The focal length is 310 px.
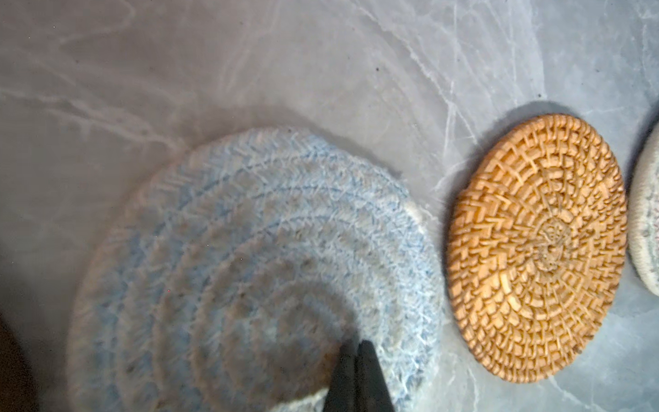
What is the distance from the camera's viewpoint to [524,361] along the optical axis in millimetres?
127

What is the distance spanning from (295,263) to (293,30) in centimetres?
6.3

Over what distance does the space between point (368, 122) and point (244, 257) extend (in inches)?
2.09

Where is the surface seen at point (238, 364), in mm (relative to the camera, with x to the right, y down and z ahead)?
(-24, 40, 91)

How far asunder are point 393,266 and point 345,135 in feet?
0.142

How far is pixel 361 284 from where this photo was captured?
3.92 inches

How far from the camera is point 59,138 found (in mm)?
76

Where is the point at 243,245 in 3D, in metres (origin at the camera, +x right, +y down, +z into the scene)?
(-0.023, 0.010, 0.086)

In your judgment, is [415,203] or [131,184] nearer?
[131,184]

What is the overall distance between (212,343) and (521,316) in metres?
0.116

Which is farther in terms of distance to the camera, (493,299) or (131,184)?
(493,299)

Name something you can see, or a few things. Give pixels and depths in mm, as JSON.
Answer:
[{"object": "grey coaster", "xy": [238, 270], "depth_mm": 87}]

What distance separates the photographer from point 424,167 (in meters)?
0.106

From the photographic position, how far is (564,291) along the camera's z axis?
0.130 meters

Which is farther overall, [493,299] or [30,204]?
[493,299]

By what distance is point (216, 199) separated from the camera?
0.269ft

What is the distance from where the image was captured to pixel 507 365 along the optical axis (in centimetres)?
12.4

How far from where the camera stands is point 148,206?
0.078 m
